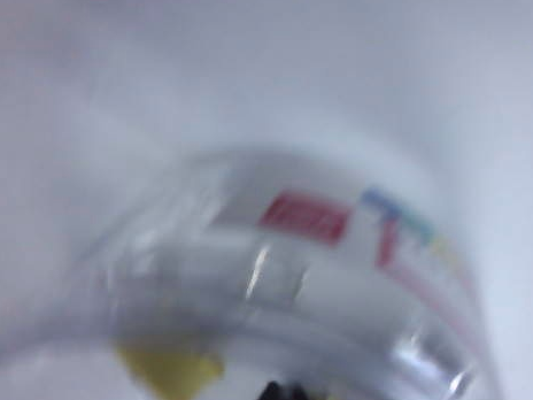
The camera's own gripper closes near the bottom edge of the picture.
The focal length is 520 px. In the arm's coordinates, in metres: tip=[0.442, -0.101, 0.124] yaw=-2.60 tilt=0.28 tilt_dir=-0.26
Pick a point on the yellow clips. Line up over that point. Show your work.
Yellow clips: pixel (172, 374)
Spot straight below the gripper: (309, 347)
Error right in the image ≈ -0.038 m
Error up in the image ≈ -0.020 m
Image right, in the arm's axes = (cos(yaw), sin(yaw)) = (cos(-2.60), sin(-2.60)) = (-0.857, -0.516)
Image up, in the arm's axes = (-sin(yaw), cos(yaw)) = (0.516, -0.857)
Move = error right * image right + error up * image up = -0.038 * (-0.857, -0.516) + (-0.020) * (0.516, -0.857) = (0.022, 0.037) m
Target = tip + move = (0.442, -0.101) + (0.022, 0.037) = (0.464, -0.064) m
Distance to move = sqrt(0.022^2 + 0.037^2) = 0.043 m
Lined up before moving (within 0.02 m)? 0.043 >= 0.02, so no
